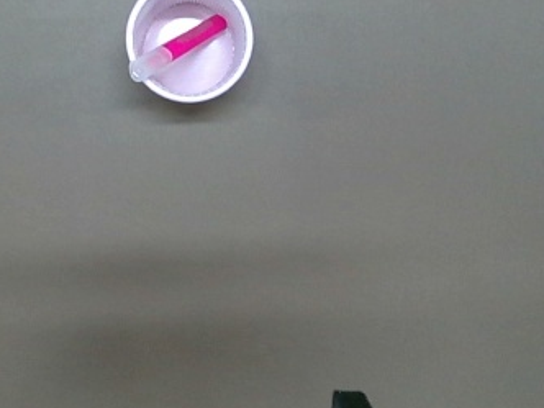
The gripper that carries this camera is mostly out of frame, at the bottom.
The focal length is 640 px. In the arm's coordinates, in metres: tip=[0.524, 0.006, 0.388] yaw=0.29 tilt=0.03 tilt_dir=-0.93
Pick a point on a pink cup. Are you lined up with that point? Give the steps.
Pink cup: at (179, 0)
Spot straight below the gripper: (170, 183)
Offset right in the picture ≈ 0.011 m
Offset up in the picture ≈ 0.148 m
Picture right, in the arm's axes = (cos(yaw), sin(yaw)) = (cos(0.29), sin(0.29)) = (0.958, 0.286)
Picture up, in the arm's axes = (-sin(yaw), cos(yaw)) = (-0.286, 0.958)
Move = offset right × picture right + offset up × picture up = 0.011 × (0.958, 0.286) + 0.148 × (-0.286, 0.958) = (-0.032, 0.145) m
Goal = tip + move = (0.524, 0.006) + (-0.032, 0.145) = (0.492, 0.151) m
Distance to move = √((-0.032)² + 0.145²) = 0.148 m
Lined up (within 0.02 m)? 0.148 ≥ 0.02, so no
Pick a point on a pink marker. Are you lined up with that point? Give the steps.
Pink marker: at (154, 59)
Spot straight below the gripper: (170, 183)
Offset right in the picture ≈ -0.006 m
Offset up in the picture ≈ 0.101 m
Picture right, in the arm's axes = (cos(yaw), sin(yaw)) = (cos(0.29), sin(0.29)) = (0.958, 0.286)
Picture up, in the arm's axes = (-sin(yaw), cos(yaw)) = (-0.286, 0.958)
Move = offset right × picture right + offset up × picture up = -0.006 × (0.958, 0.286) + 0.101 × (-0.286, 0.958) = (-0.035, 0.095) m
Goal = tip + move = (0.524, 0.006) + (-0.035, 0.095) = (0.489, 0.101) m
Distance to move = √((-0.035)² + 0.095²) = 0.101 m
Lined up (within 0.02 m)? 0.101 ≥ 0.02, so no
